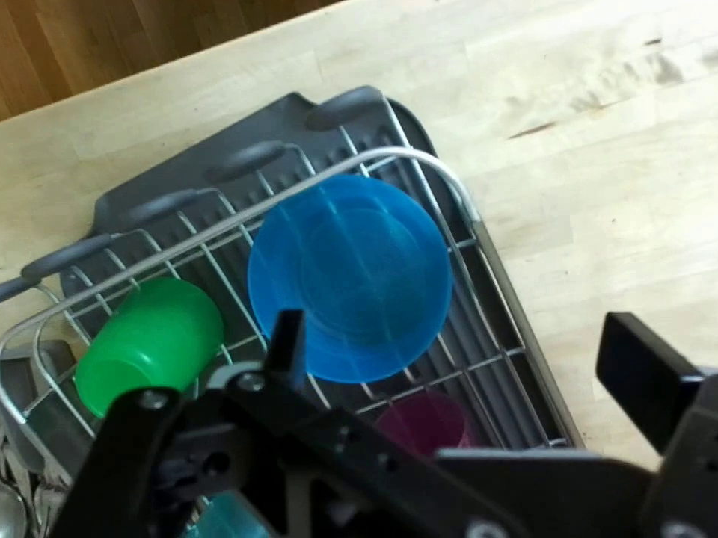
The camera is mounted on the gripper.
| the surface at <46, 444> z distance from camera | 365mm |
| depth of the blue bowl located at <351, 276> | 370mm |
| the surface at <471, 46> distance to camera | 365mm |
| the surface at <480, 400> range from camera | 417mm |
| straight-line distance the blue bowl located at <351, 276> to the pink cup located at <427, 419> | 126mm |
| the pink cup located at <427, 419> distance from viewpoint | 408mm |
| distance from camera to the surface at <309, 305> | 366mm |
